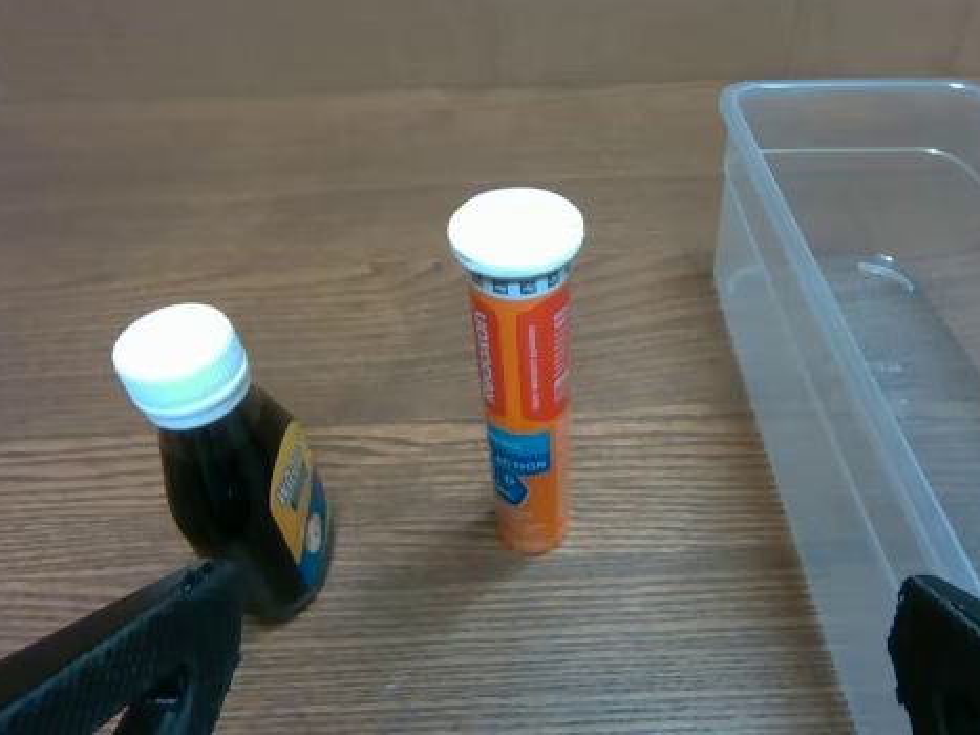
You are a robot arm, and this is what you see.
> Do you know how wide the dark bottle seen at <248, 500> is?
roughly 4.3 cm
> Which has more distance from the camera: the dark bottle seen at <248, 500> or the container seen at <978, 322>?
the container
